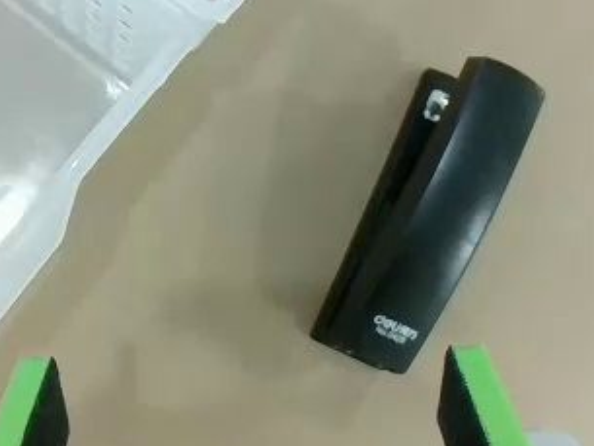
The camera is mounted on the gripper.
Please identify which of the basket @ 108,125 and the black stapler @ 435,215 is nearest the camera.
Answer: The basket.
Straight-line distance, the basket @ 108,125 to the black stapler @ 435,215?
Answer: 0.110m.
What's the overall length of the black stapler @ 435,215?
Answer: 0.112m.
